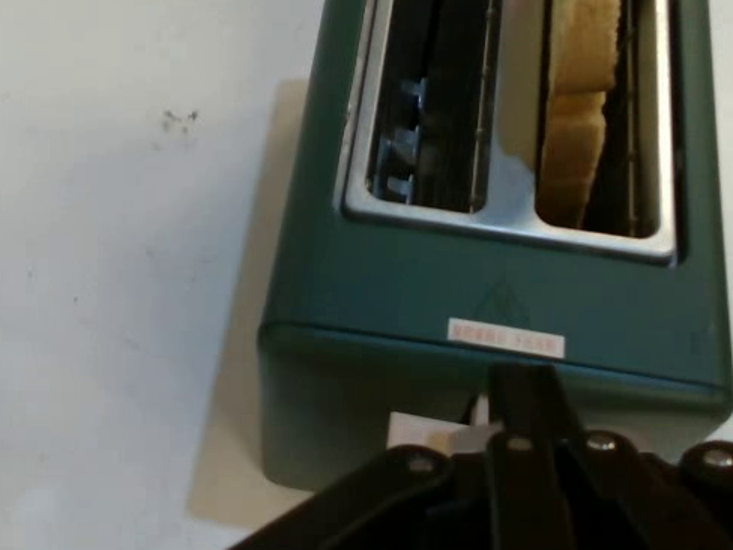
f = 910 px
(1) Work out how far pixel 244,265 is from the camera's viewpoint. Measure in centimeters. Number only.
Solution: 40.6
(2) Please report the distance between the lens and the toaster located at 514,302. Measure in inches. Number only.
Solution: 8.8
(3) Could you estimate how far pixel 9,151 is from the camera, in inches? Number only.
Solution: 16.6
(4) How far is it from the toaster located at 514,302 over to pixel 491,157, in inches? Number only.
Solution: 1.8
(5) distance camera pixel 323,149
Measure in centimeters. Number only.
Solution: 24.4
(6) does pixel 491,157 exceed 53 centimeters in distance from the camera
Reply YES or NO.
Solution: NO
